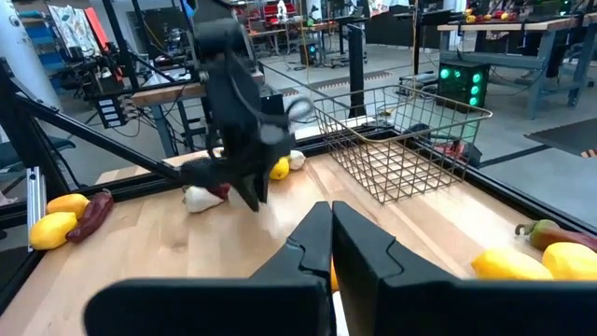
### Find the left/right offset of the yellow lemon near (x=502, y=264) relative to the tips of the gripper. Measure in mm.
About 201 mm to the right, I think.

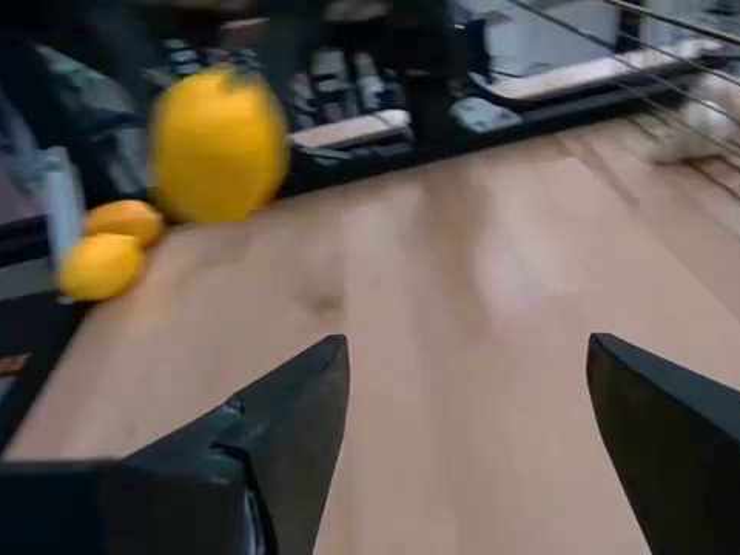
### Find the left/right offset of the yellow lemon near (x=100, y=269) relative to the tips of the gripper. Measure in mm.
About 282 mm to the left, I think.

